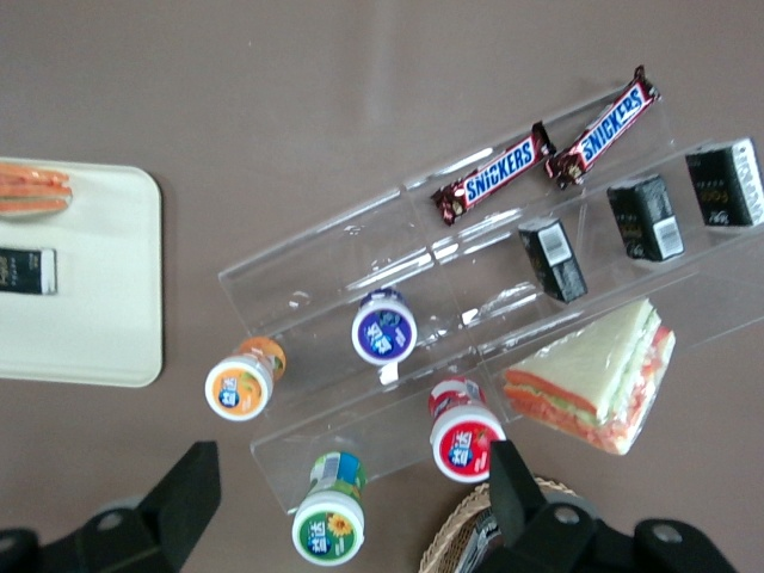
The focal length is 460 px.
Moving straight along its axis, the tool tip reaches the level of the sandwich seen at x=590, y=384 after 17 centimetres.
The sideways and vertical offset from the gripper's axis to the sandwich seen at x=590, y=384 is 15 centimetres right and 4 centimetres down.
